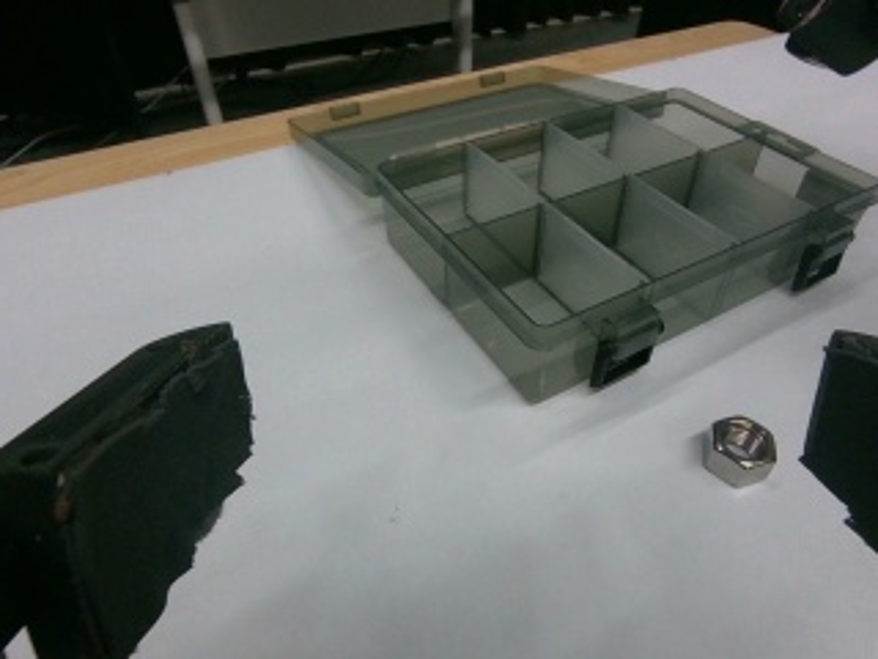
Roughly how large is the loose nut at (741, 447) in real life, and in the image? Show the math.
Real size ≈ 2.4 cm
Endpoints: (720, 480), (758, 423)
Apparent size = √((758 - 720)² + (480 - 423)²) = 69 px
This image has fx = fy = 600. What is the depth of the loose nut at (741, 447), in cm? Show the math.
Distance = focal length · real size / apparent size = 600 · 2.4 / 69 = 20.9 cm
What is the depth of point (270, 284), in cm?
27.7
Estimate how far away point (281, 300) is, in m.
0.268
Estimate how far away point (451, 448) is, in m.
0.211
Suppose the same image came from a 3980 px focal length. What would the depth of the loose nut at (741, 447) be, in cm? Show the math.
Distance = focal length · real size / apparent size = 3980 · 2.4 / 69 = 138.4 cm
